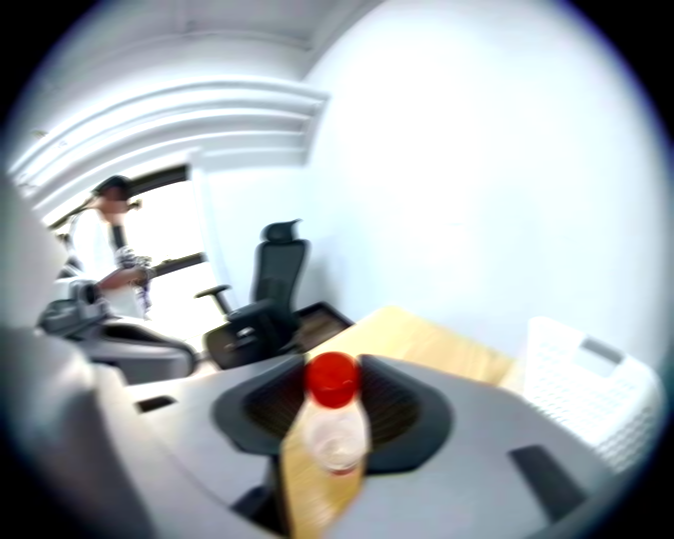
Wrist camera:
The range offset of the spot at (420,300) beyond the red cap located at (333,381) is 72.1 cm.
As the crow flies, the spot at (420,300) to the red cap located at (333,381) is 86.8 cm.
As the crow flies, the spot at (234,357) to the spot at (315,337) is 85.8 cm.
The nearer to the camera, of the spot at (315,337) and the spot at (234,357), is the spot at (234,357).
